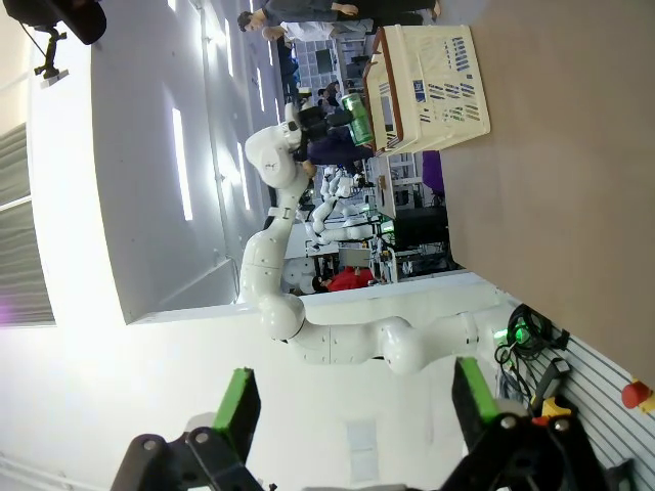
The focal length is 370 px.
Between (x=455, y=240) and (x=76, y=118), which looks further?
(x=76, y=118)

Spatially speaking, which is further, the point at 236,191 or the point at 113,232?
the point at 236,191

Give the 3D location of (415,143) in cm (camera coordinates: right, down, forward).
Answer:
(20.5, -24.8, 80.2)

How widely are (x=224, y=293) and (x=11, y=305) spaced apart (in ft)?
7.323

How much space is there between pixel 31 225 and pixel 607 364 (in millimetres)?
3037

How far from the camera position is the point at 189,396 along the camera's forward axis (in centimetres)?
206.7

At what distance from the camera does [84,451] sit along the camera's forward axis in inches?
87.99

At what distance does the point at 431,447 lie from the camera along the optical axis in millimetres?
2064

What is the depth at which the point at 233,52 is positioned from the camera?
4.940 m

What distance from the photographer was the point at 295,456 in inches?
83.12

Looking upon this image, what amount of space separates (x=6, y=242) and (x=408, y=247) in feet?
11.417

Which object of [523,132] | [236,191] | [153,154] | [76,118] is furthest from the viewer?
[236,191]

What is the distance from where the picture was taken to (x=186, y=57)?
3335 mm

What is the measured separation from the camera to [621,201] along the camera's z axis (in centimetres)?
34.8

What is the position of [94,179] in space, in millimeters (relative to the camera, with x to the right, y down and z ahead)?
(-1377, -433, 1871)

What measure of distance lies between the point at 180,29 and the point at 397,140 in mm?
3641

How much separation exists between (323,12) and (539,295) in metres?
3.062

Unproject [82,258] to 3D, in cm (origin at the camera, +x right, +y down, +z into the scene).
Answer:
(-151.7, 3.9, 195.4)

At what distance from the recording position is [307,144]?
97.0cm

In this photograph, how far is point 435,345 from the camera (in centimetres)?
91.7

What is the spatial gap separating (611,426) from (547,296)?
0.308m

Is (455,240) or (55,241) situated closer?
(455,240)

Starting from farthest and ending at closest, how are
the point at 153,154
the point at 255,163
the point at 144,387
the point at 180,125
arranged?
the point at 180,125 → the point at 153,154 → the point at 144,387 → the point at 255,163
